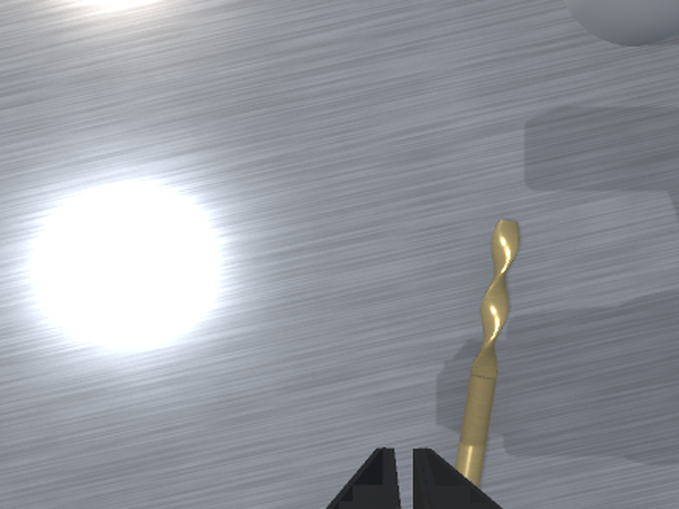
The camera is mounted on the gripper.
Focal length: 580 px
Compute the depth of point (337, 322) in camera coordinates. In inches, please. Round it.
Looks like 8 in.
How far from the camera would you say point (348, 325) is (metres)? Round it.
Somewhere near 0.21 m.
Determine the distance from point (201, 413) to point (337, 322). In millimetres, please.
Just about 60 mm.
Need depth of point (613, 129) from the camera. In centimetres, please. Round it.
20 cm or so.
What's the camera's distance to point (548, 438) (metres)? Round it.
The camera is 0.21 m from point (548, 438).
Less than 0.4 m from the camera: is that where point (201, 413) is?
yes
